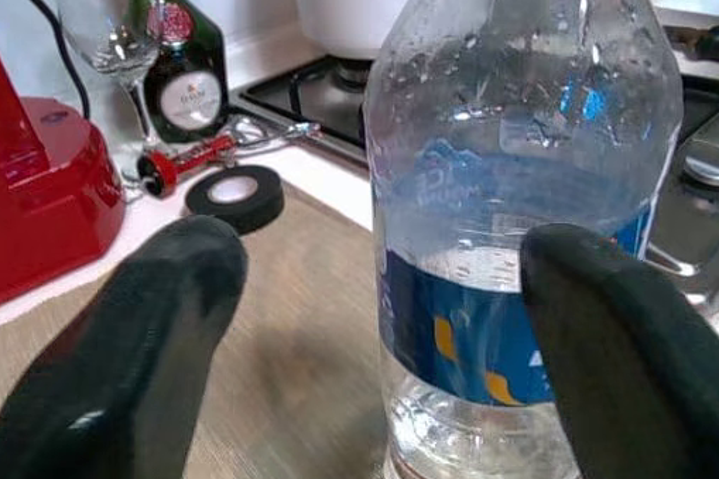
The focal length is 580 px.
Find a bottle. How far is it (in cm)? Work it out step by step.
Location: (521, 208)
Endpoints: (372, 192), (657, 192)
Span in the image = 657 - 372 = 285 px
True span ≈ 5.7 cm
Distance = focal length * true span / span in the image = 580 * 5.7 / 285 = 11.6 cm
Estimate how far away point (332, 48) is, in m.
0.546
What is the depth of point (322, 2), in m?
0.524
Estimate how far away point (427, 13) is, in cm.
11.0
